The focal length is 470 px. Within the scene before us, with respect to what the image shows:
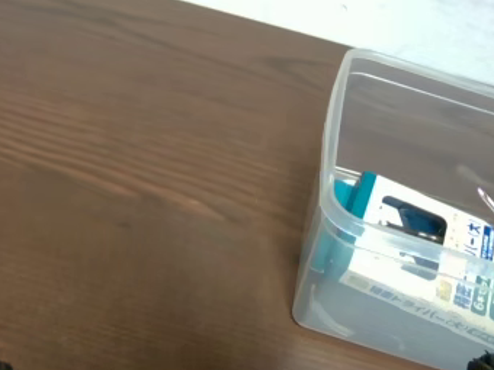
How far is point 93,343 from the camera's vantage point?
24.0 cm

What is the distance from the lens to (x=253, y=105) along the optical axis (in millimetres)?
443

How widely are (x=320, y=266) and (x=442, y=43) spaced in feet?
1.43

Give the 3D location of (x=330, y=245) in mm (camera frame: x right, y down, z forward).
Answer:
(38, 28, 211)

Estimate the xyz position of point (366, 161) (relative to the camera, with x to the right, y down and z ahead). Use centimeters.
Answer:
(9.6, -1.8, 37.6)

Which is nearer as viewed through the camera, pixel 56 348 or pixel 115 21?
pixel 56 348

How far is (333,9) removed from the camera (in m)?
0.55

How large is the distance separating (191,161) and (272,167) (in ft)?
0.21

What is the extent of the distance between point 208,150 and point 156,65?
0.13 metres

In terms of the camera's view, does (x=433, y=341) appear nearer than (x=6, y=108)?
Yes

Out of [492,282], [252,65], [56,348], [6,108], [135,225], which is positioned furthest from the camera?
[252,65]

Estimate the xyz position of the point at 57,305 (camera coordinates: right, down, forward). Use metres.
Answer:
(-0.102, 0.065, 0.252)

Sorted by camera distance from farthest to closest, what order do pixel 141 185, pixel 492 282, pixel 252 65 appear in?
1. pixel 252 65
2. pixel 141 185
3. pixel 492 282

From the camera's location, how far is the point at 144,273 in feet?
0.91

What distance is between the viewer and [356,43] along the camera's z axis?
57.7 cm

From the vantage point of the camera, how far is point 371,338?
25.8cm

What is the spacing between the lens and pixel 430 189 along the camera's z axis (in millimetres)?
384

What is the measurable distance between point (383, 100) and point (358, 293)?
6.37 inches

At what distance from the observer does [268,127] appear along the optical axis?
421 millimetres

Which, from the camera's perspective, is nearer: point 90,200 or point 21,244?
point 21,244

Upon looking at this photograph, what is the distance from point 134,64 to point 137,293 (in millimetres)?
260

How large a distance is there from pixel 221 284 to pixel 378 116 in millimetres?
170

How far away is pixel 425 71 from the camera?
1.058ft
